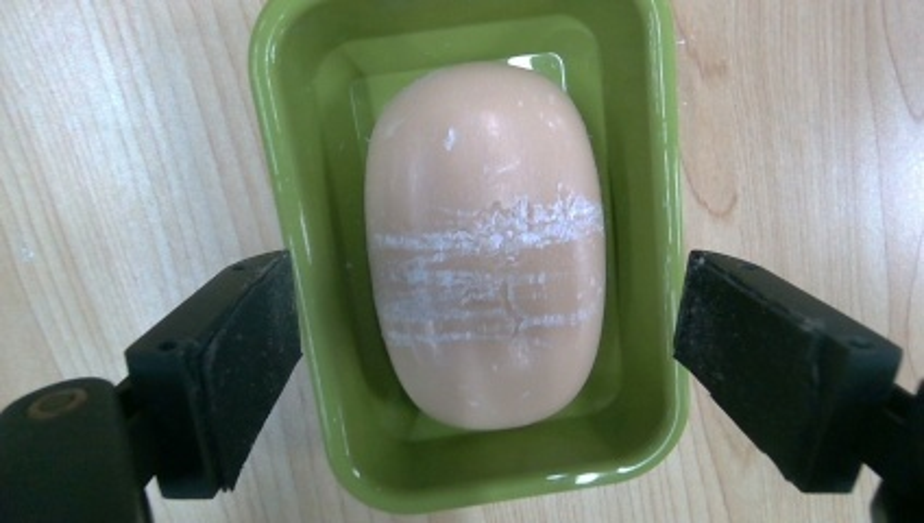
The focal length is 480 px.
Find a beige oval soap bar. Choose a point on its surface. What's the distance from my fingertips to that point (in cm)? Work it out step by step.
Where the fingertips would meet: at (498, 288), depth ≈ 11.2 cm
Beige oval soap bar: at (487, 212), depth ≈ 10.0 cm
Forward = object depth - fingertip depth = 10.0 - 11.2 = -1.2 cm
Right of the fingertips ≈ -0.3 cm
Down from the fingertips ≈ -1.7 cm
Total distance = sqrt(forward^2 + right^2 + down^2) = sqrt((-1.2)^2 + (-0.3)^2 + (-1.7)^2) = 2.1 cm
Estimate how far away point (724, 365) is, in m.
0.081
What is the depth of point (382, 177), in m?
0.104
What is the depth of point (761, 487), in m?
0.161
